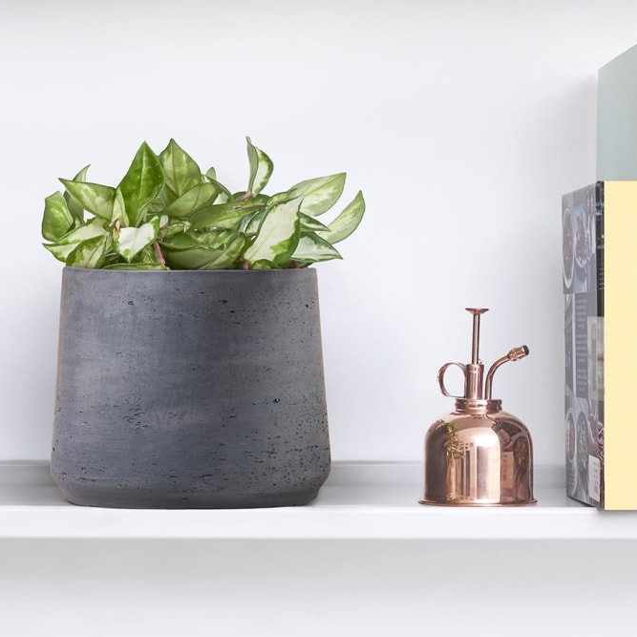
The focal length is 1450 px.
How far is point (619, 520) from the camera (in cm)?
108.8
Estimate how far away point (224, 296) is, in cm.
105.6
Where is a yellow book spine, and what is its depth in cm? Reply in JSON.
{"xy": [623, 345], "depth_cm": 107.7}
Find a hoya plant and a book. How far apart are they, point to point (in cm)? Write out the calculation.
Hoya plant: at (196, 218), depth: about 109.5 cm
Book: at (605, 342), depth: about 107.9 cm
Difference across the image: about 31.9 cm
Depth difference = 109.5 - 107.9 = 1.6 cm
Total distance = sqrt(difference across the image^2 + depth difference^2) = sqrt(31.9^2 + 1.6^2) = 31.9 cm
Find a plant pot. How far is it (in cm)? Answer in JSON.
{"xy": [189, 390], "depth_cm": 105.2}
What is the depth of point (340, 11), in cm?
127.2
